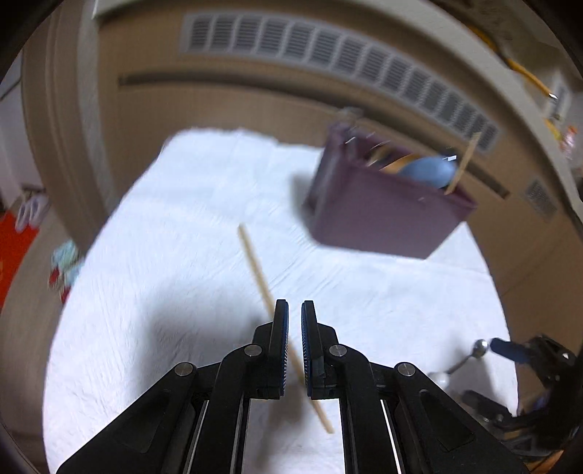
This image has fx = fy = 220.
Question: Verify: the spot at (410,368) has smaller depth from the camera than the spot at (361,80). (yes/no)
Answer: yes

Question: How far away from the viewer does the spot at (440,228) sit? Reply in plain English.
Answer: The spot at (440,228) sits about 21.4 cm away.

Question: depth of the spot at (172,187)
Reply in plain English.
Answer: The depth is 23.4 cm.

Question: Give me the range from the camera to the spot at (323,421). Reply in plain English.
Answer: About 12.8 cm from the camera.

